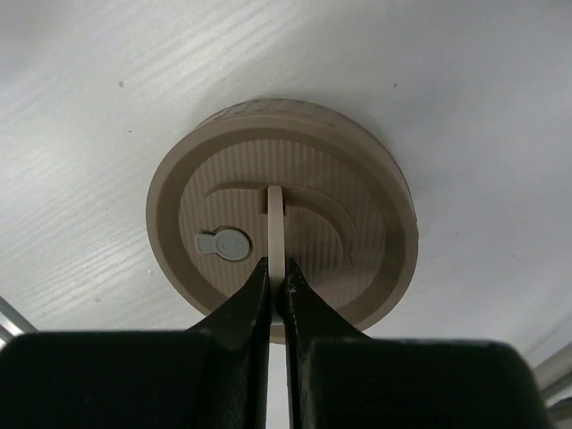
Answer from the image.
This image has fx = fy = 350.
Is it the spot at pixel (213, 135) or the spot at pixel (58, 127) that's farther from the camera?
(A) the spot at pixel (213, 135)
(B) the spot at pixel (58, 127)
B
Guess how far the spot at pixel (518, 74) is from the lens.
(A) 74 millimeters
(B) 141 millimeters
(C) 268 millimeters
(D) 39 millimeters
B
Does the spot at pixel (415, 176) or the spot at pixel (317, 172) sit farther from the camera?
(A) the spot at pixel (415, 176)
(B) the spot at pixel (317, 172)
A
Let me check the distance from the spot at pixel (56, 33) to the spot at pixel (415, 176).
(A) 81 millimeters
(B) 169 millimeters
B
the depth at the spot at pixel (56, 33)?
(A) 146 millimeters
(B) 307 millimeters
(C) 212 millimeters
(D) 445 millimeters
A
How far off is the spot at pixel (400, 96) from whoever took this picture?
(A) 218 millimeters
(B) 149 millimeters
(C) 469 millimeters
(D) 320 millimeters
B
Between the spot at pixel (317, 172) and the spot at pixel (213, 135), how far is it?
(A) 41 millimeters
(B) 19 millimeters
A
